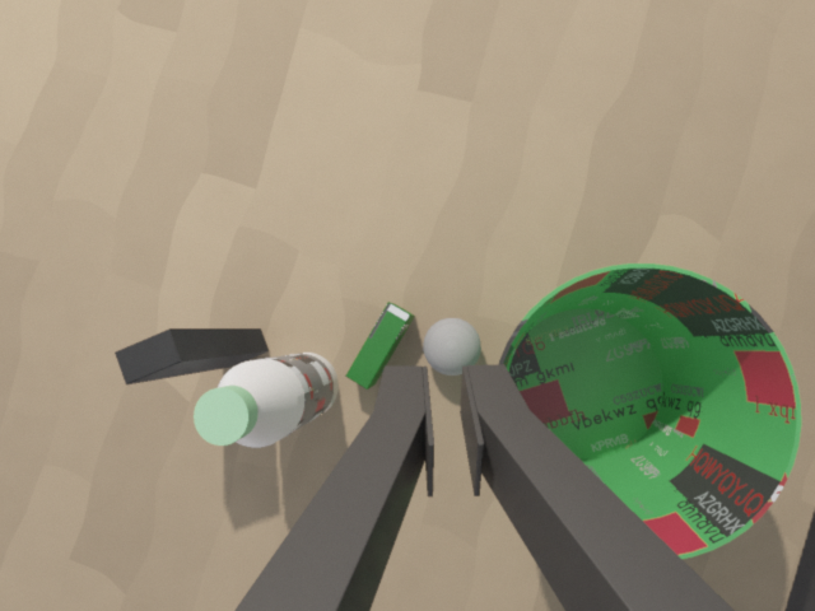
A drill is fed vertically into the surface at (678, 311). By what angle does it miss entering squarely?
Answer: around 83 deg
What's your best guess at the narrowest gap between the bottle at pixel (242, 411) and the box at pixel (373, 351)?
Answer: around 15 mm
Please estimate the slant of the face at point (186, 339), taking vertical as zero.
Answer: around 0 deg
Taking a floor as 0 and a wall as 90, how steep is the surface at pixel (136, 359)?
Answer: around 0 deg
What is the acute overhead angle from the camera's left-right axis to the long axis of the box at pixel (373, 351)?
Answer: around 60 deg
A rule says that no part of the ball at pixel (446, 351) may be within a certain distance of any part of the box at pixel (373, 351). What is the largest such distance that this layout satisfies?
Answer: around 16 mm
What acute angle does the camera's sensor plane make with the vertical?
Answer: around 83 deg
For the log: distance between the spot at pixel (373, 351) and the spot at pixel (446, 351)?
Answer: around 54 mm
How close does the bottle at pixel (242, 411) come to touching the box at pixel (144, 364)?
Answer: around 15 mm
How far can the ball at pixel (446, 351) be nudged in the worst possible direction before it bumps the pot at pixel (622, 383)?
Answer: around 20 mm
